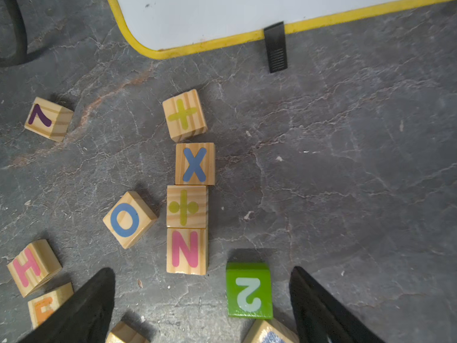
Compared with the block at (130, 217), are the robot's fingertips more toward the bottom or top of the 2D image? bottom
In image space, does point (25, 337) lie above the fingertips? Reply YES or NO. NO
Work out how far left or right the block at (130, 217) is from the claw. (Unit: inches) left by 2
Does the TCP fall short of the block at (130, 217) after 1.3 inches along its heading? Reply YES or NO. YES
